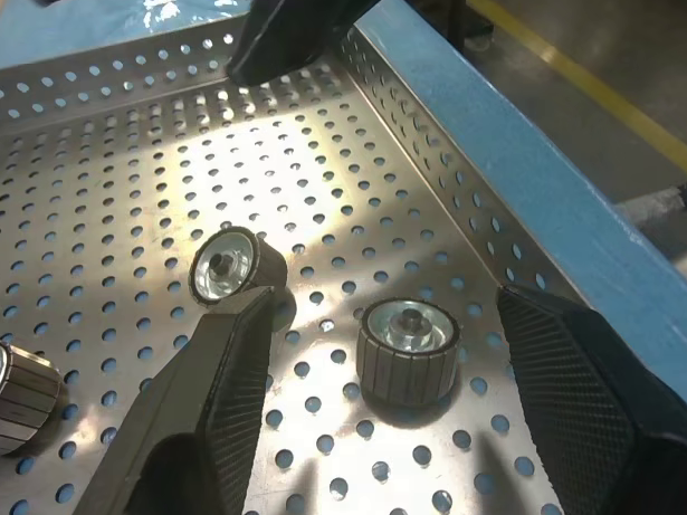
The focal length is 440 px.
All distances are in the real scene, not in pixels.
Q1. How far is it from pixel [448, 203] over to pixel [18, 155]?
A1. Estimated: 242 mm.

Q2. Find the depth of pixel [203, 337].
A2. 76 mm from the camera.

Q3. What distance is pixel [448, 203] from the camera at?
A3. 196 mm, roughly.

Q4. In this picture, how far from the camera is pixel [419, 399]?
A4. I'd estimate 141 mm.

